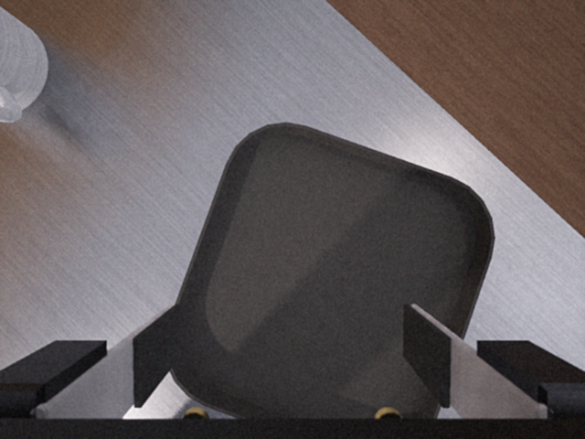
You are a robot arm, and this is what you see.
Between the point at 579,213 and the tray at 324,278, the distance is 1498mm.
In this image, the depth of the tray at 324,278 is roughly 215mm.
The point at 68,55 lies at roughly 225mm from the camera.
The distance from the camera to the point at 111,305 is 220mm.
